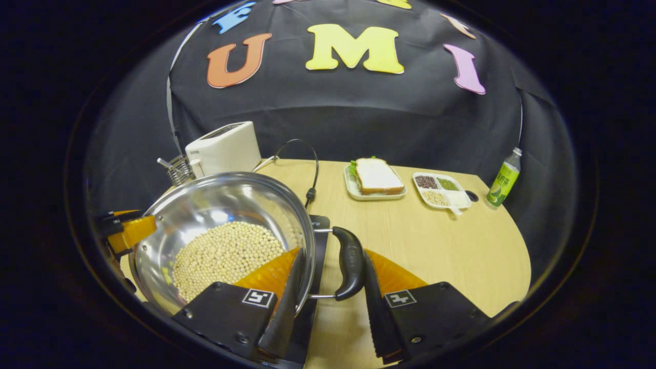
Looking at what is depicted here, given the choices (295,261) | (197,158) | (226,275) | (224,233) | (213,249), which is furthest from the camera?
(197,158)

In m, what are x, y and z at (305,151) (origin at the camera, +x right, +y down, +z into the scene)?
(-0.093, -0.167, 0.645)

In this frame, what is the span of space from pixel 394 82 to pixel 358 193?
483mm

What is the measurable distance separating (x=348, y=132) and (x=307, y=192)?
13.62 inches

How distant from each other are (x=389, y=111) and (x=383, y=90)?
0.311ft

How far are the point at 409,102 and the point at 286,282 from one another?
2.188ft

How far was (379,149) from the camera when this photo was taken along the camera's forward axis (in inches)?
24.12

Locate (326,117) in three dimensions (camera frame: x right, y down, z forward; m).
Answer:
(-0.008, -0.298, 0.556)

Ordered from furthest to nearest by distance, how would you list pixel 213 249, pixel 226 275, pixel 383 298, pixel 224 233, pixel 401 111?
1. pixel 401 111
2. pixel 224 233
3. pixel 213 249
4. pixel 226 275
5. pixel 383 298

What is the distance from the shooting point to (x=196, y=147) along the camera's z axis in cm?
27.5

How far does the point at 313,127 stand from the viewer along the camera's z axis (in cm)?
58.4

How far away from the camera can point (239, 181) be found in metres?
0.226

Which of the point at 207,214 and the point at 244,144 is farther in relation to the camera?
the point at 244,144

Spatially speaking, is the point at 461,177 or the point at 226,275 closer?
the point at 226,275

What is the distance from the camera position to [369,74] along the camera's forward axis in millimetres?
444

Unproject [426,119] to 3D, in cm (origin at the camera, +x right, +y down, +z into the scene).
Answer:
(37.5, -30.4, 50.5)

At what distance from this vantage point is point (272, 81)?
46.4cm

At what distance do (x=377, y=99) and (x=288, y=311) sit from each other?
25.54 inches

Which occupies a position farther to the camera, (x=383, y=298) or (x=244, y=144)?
(x=244, y=144)

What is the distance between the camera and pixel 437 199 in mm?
351

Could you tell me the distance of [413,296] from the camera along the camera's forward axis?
0.197ft

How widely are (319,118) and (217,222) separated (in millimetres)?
513

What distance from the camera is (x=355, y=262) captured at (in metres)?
0.117
